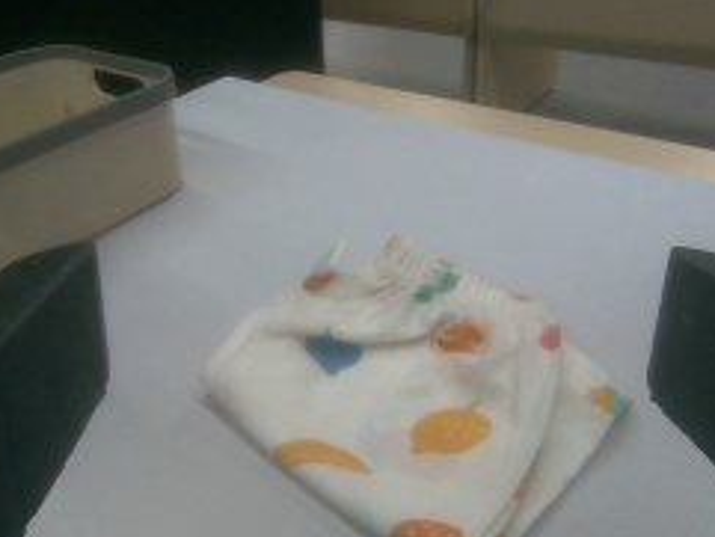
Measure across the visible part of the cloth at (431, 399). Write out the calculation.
True size ≈ 15.7 cm
Edges: (297, 288), (552, 500)
Apparent size = √((552 - 297)² + (500 - 288)²) = 332 px
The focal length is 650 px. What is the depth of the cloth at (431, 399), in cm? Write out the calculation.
Distance from the camera = focal length · true size / apparent size = 650 · 15.7 / 332 = 30.7 cm
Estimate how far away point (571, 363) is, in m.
0.288
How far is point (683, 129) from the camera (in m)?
2.026
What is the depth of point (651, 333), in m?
0.322
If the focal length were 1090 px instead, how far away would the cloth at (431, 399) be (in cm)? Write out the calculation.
Distance from the camera = focal length · true size / apparent size = 1090 · 15.7 / 332 = 51.5 cm
